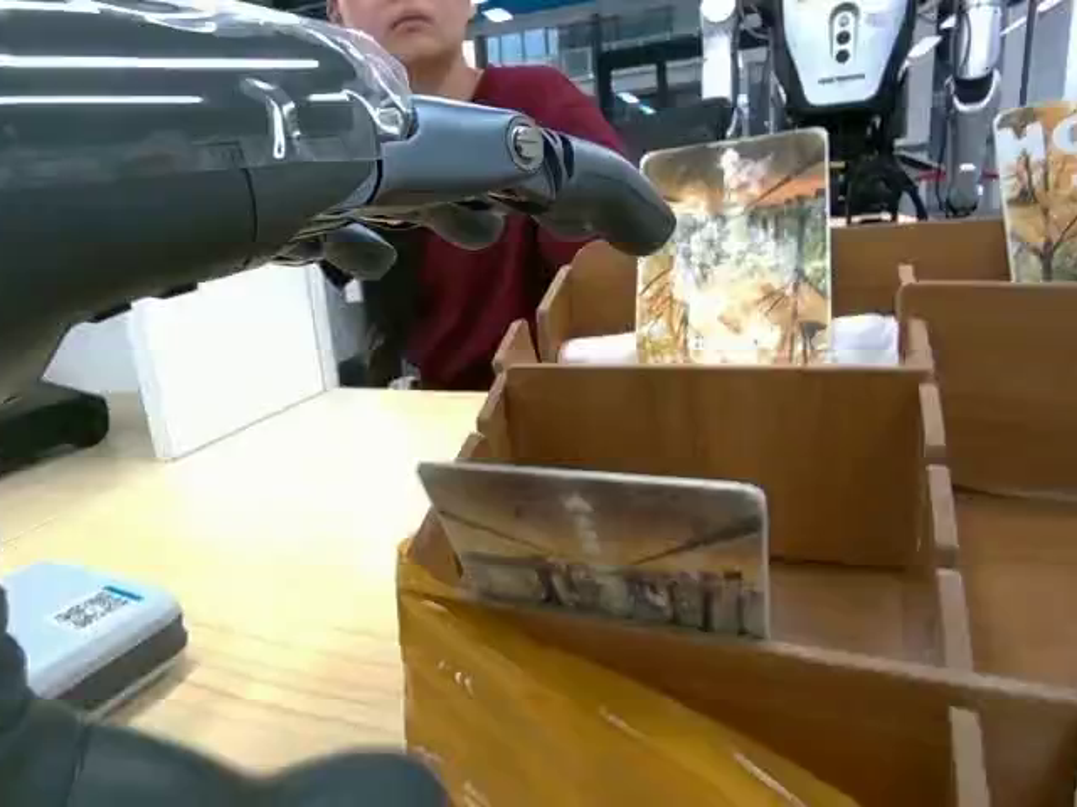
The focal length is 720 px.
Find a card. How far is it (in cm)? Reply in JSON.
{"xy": [635, 547], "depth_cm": 10.5}
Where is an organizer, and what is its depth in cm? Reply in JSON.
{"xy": [877, 671], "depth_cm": 10.0}
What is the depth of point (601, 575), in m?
0.112
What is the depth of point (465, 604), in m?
0.128
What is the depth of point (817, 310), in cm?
18.6
